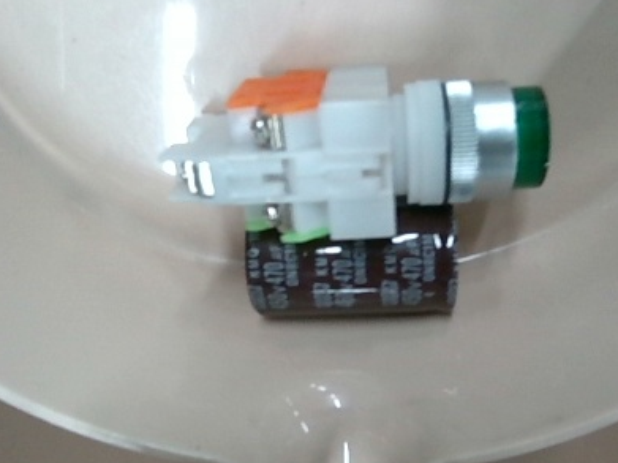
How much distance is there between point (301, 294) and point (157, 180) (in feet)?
0.160

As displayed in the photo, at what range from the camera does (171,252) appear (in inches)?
6.70

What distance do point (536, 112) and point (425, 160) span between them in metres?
0.028

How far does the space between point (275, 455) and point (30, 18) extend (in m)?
0.114

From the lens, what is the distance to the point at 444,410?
5.37 inches

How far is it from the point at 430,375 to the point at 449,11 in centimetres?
8.7

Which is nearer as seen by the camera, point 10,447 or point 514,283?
point 514,283

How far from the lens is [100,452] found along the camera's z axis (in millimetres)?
400

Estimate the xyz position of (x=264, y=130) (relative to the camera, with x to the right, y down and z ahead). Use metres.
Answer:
(-0.010, -0.024, 0.150)

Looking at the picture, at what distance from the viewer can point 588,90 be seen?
0.148m

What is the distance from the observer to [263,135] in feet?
0.496

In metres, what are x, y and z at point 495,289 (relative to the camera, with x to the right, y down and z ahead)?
(0.049, 0.015, 0.158)

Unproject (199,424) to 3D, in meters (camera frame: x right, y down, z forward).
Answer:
(-0.024, 0.042, 0.134)

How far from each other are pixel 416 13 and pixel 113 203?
90mm

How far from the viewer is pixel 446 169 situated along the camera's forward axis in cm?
14.3

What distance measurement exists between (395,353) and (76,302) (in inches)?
3.04

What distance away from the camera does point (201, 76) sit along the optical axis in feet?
0.512

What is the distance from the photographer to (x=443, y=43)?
149 mm

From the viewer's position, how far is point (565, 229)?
15.8 centimetres

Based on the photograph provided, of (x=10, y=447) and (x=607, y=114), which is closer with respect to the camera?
(x=607, y=114)

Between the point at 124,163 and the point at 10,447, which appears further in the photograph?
the point at 10,447
